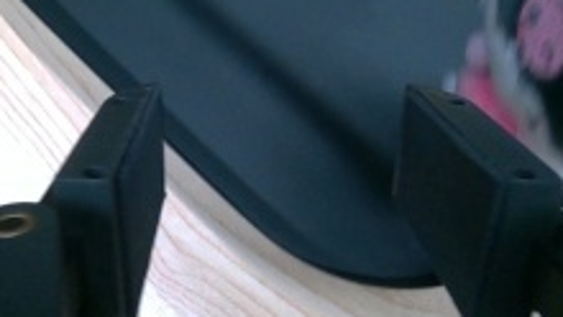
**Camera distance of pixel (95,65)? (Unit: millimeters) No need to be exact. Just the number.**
243

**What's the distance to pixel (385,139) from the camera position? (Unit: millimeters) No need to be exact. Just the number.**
240

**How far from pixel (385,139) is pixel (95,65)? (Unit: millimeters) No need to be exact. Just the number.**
131

